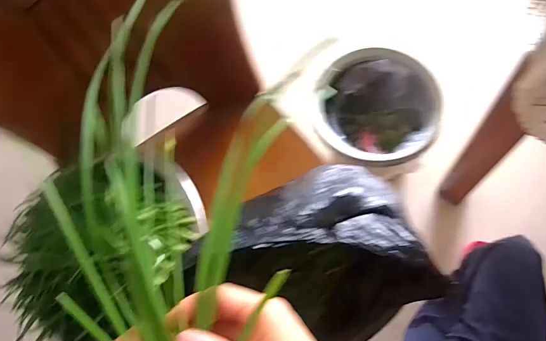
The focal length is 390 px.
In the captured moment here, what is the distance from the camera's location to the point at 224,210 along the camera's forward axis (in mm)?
259

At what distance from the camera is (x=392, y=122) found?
891mm

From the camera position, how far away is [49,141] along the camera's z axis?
0.528 metres

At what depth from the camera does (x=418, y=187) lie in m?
0.944

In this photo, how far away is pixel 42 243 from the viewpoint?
51.9cm
